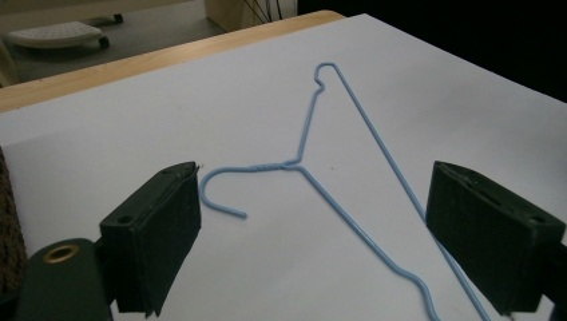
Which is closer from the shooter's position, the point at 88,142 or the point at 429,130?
the point at 88,142

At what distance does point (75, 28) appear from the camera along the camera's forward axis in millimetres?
1470

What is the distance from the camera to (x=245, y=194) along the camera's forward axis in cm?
26.9

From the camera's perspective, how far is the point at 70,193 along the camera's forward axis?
0.843 feet

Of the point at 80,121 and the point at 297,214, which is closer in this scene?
the point at 297,214

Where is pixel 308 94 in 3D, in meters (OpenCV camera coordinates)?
(0.032, -0.088, 0.386)

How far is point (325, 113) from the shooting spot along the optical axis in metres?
0.36

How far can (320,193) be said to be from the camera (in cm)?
27.5

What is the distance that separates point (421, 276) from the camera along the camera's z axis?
0.737ft

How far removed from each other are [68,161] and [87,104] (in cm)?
9.4

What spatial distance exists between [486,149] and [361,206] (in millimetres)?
182

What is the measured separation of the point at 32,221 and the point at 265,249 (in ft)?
0.63

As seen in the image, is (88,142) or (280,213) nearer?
(280,213)

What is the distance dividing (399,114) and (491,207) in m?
0.32

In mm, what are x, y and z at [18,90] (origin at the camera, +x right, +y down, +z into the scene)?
(-350, -93, 380)

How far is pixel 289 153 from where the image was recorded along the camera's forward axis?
1.014ft

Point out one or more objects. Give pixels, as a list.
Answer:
- hanger (294, 162)

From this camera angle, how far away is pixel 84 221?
0.784ft
